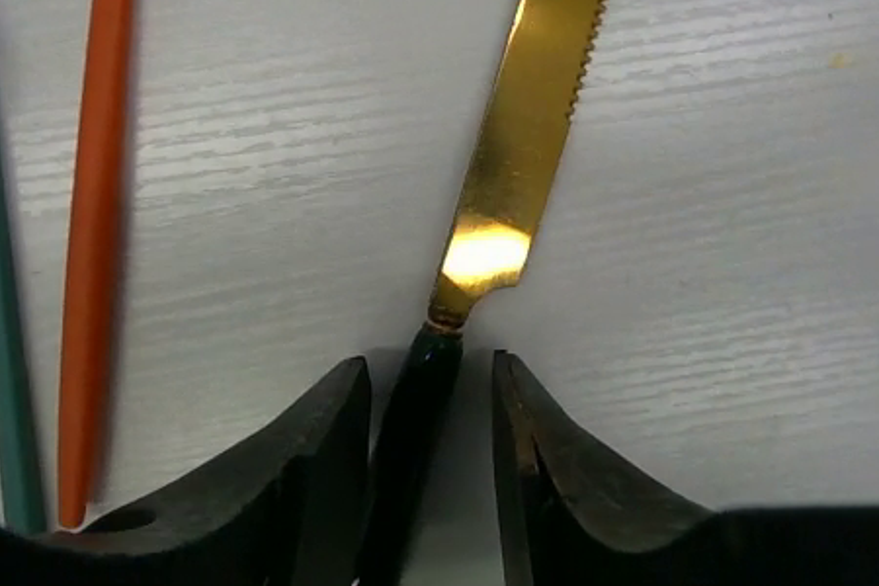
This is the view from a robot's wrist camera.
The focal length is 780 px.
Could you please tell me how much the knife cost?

I can't tell the knife's price from this photo.

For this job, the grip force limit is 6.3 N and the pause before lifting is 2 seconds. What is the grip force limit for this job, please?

It is 6.3 N.

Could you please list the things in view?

In view are a gold-bladed knife with a dark handle, an orange stick-like object, a teal stick-like object, two gripper jaws and a pale wood-grain surface.

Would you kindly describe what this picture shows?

A gripper's two dark jaws are on either side of the dark handle of a knife with a shiny gold blade, which lies on a pale wood-grain surface beside an orange and a teal stick-like object.

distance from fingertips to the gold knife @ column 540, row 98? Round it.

6 centimetres

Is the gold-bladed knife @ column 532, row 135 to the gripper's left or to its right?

right

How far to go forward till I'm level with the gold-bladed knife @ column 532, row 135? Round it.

3 centimetres

